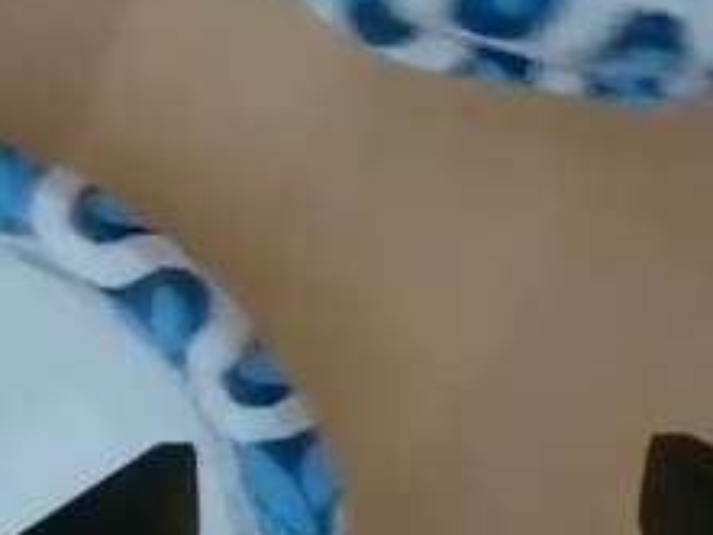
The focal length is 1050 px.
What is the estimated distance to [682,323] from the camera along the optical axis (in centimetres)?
21.5

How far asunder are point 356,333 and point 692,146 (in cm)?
7.7

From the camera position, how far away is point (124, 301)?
0.611ft

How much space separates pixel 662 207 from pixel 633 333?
0.086ft

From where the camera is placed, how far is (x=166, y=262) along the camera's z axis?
0.606ft

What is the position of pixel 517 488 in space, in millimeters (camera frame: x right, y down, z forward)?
(35, 48, 225)

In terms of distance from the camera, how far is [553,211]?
213mm

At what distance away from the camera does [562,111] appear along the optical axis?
0.684ft

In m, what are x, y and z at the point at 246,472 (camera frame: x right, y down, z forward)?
(-0.020, 0.037, 0.187)

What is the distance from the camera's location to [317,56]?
0.691 feet

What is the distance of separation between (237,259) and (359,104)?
4.1cm

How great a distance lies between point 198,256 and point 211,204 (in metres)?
0.011

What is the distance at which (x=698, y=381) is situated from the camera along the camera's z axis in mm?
217

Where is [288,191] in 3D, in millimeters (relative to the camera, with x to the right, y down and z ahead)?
(-14, -16, 217)

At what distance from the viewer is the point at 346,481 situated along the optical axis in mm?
228

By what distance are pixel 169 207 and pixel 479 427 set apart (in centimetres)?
8.0

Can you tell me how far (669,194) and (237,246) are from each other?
8.8cm

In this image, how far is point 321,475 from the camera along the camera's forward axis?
7.27 inches
